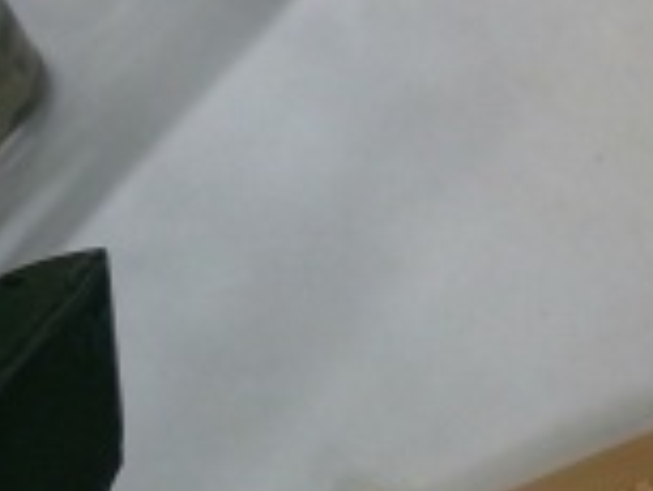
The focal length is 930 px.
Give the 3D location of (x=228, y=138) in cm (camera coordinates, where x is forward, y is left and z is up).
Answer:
(20.1, 2.1, 2.3)

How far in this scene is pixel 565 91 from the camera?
0.204m

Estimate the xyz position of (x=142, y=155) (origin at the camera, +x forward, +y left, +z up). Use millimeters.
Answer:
(200, 39, 19)

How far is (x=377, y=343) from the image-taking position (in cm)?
19.2

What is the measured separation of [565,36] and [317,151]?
0.206ft

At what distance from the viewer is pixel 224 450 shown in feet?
0.616

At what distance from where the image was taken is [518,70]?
8.07 inches

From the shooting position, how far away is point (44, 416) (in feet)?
0.266

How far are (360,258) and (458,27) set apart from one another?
58 mm

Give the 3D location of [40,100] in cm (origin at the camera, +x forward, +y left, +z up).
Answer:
(20.2, 6.1, 3.1)

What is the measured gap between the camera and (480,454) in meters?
0.188

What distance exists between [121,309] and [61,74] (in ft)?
0.175

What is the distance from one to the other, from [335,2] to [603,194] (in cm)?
7.4

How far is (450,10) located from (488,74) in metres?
0.017

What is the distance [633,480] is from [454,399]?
0.039 m

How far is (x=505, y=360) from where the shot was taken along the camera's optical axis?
192 mm

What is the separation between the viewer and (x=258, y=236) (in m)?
0.197

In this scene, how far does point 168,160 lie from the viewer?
0.656 feet
